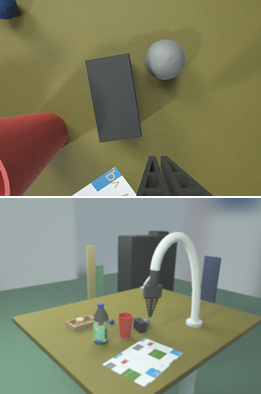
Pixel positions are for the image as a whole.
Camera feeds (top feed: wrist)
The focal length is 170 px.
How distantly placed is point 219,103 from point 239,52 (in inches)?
2.58

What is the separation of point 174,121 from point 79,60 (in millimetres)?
142

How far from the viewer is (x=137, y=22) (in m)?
0.20

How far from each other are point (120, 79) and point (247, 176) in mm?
207

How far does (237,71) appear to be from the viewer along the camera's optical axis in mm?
201

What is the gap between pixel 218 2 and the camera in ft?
0.64

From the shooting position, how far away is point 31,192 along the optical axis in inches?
8.78

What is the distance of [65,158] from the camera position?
21.7 cm

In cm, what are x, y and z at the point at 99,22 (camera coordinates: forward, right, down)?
(20.0, -3.7, -9.1)

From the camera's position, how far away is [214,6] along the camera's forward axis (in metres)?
0.20

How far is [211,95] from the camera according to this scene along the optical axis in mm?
204

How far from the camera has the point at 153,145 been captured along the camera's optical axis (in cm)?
21.2

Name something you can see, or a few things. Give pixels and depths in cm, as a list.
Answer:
- ball (165, 59): 16.0 cm
- box (114, 97): 15.2 cm
- cup (28, 149): 12.6 cm

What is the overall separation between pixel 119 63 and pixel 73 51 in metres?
0.09

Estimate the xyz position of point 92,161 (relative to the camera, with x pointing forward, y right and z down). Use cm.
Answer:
(21.6, -5.0, 8.3)

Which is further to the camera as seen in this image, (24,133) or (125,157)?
(125,157)

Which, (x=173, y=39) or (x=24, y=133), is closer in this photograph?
(x=24, y=133)
